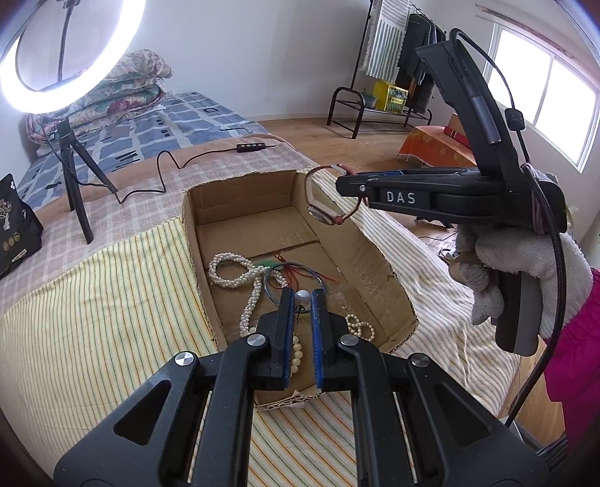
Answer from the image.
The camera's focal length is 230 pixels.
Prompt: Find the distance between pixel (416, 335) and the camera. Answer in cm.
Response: roughly 22.8 cm

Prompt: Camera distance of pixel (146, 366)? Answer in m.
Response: roughly 0.160 m

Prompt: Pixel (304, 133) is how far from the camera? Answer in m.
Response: roughly 1.579 m

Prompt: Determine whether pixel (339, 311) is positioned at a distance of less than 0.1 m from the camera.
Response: no

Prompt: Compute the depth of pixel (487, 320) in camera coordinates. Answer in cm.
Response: roughly 24.6 cm

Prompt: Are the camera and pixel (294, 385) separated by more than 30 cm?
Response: no

